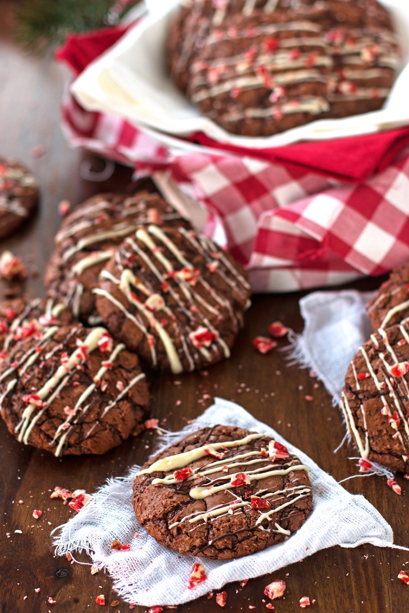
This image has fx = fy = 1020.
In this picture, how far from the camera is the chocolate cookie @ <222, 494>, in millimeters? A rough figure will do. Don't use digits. four hundred sixteen millimetres
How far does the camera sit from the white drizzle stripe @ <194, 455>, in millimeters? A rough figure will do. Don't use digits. four hundred thirty-two millimetres
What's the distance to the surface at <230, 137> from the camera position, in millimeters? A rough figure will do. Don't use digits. five hundred forty-five millimetres
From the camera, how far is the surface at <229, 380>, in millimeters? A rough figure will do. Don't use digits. four hundred eighty-nine millimetres
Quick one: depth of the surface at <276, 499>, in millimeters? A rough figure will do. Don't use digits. four hundred seventeen millimetres
